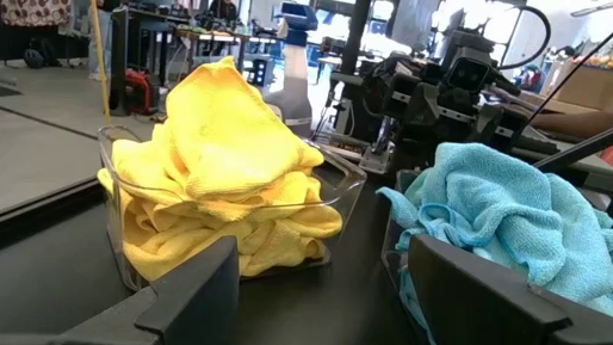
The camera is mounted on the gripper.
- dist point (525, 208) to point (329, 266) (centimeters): 21.1
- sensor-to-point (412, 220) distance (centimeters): 33.7
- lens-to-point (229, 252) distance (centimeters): 9.2
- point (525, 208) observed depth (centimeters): 28.7
